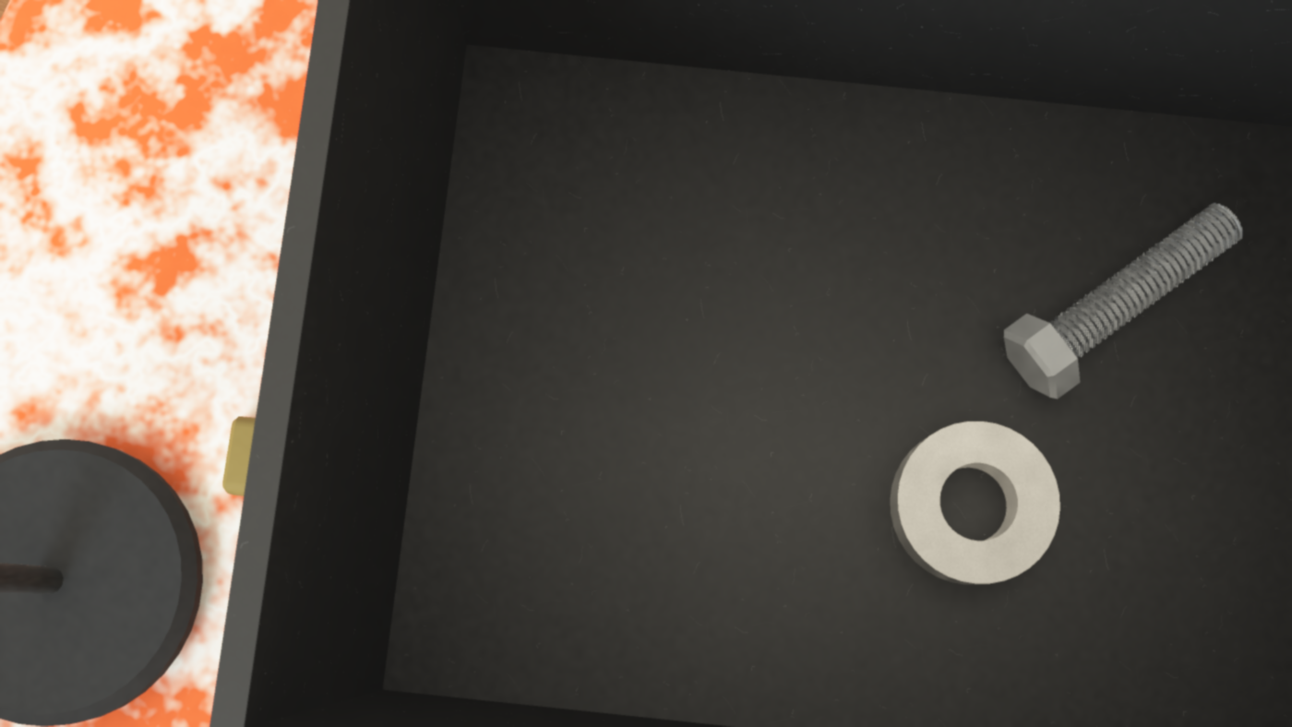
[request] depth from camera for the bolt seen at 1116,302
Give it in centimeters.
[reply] 61.4
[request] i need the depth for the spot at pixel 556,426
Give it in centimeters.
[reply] 62.8
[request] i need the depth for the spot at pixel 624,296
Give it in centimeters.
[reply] 63.8
